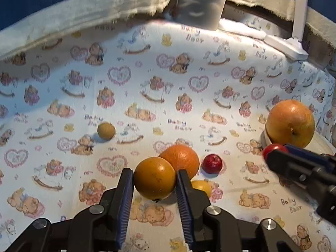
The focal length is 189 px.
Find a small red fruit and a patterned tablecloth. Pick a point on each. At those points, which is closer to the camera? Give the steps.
Small red fruit: at (212, 163), depth ~ 21.8 cm
Patterned tablecloth: at (122, 92), depth ~ 30.0 cm
Compare the depths: 21.8 < 30.0
Closer: small red fruit
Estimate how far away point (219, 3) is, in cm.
23.9
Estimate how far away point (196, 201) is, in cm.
8.3
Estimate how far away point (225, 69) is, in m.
0.292
